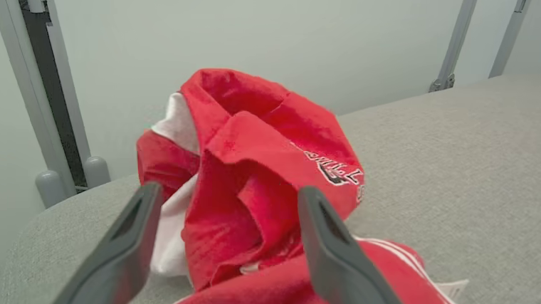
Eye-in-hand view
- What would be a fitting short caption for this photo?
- Gripper reaching for crumpled fabric
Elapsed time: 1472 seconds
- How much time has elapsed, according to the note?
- The elapsed time is 1472 seconds.
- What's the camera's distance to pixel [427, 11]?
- 0.945 meters.
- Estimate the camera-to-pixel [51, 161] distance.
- 0.544 meters.
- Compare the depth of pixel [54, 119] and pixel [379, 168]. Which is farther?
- Pixel [54, 119].
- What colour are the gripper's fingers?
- The gripper's fingers are dark grey.
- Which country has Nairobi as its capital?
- Kenya
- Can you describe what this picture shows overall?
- A crumpled piece of fabric, red with some white parts and lettering, rests on a grey textured surface. Two dark gripper fingers reach in from the bottom of the view on either side of it. Behind it are pale panels with grey metal-looking posts.
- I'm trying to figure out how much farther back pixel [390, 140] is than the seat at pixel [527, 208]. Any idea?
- 0.106 meters.
